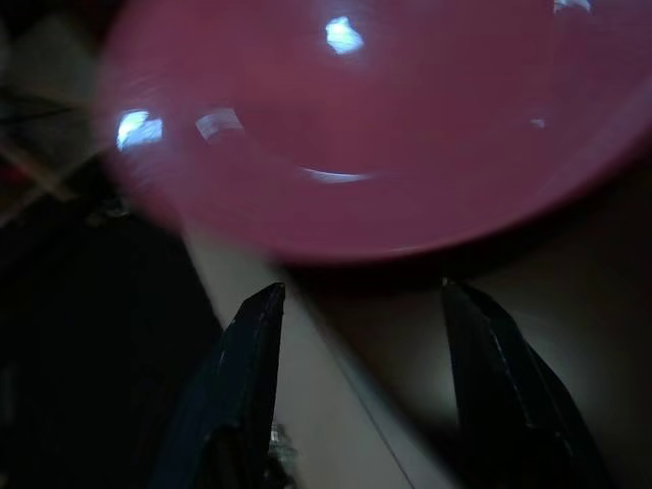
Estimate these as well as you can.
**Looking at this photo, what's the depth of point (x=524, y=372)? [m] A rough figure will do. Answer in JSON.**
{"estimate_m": 0.07}

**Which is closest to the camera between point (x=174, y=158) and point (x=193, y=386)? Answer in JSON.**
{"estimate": "point (x=193, y=386)"}

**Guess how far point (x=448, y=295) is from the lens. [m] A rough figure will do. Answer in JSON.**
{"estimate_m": 0.12}

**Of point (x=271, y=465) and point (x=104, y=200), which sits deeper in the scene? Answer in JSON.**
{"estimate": "point (x=104, y=200)"}

